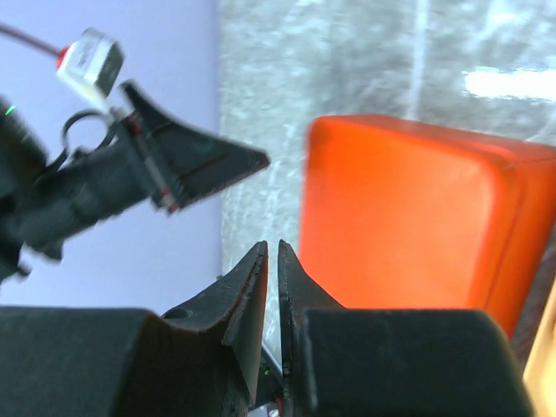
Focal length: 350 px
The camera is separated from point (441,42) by 10 inches.
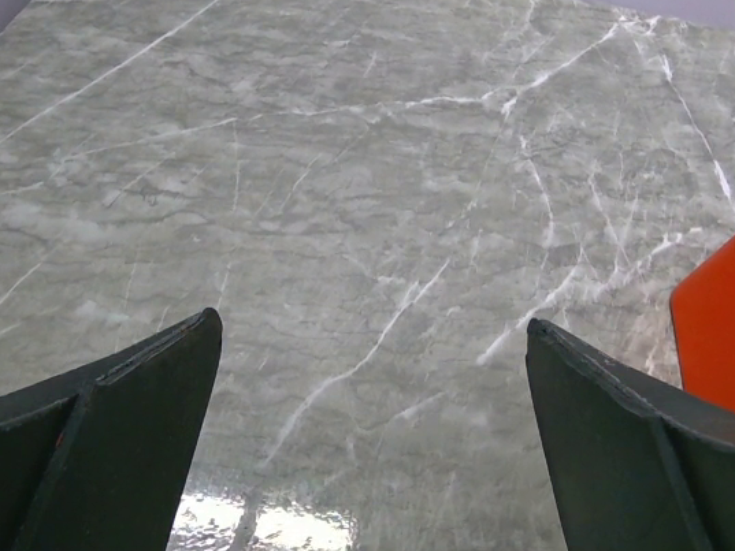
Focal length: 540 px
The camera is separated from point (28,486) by 3 inches.
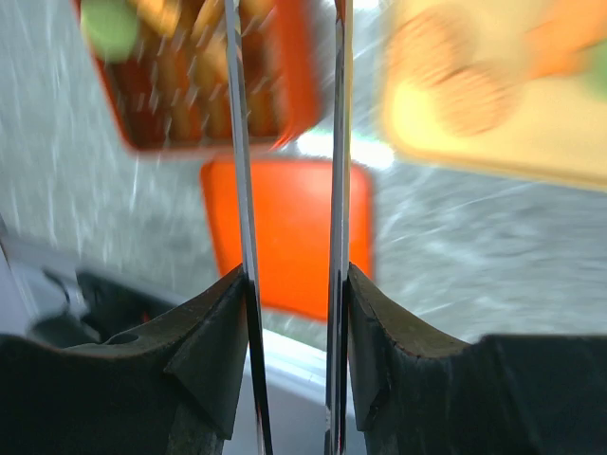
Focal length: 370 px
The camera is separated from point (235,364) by 5 inches.
